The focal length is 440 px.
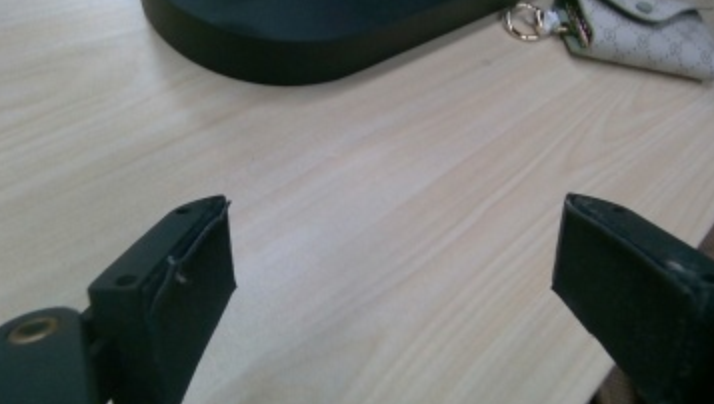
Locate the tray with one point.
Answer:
(309, 47)

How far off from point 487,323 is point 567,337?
0.118 feet

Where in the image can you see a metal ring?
(527,21)

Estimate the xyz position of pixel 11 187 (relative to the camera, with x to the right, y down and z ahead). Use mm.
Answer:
(-136, -6, 168)

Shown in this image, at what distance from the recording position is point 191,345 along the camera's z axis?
0.079 meters

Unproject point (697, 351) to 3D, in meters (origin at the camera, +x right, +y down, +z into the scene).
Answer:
(0.050, 0.022, 0.064)

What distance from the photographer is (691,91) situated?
0.294 meters

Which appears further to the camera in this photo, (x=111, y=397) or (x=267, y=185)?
(x=267, y=185)

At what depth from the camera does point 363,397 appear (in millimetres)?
157

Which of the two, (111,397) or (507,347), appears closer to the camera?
(111,397)

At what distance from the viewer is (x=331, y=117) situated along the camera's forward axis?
0.218 metres

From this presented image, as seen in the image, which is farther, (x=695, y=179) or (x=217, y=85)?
(x=695, y=179)

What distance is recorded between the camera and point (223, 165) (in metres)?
0.192

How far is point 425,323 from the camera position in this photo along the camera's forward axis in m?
0.175

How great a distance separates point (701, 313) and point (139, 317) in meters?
0.082

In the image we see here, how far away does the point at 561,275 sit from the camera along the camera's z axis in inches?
3.77

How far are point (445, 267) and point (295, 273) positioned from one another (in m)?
0.064

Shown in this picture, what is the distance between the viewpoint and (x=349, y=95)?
228 millimetres

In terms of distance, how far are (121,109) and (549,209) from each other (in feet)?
0.689
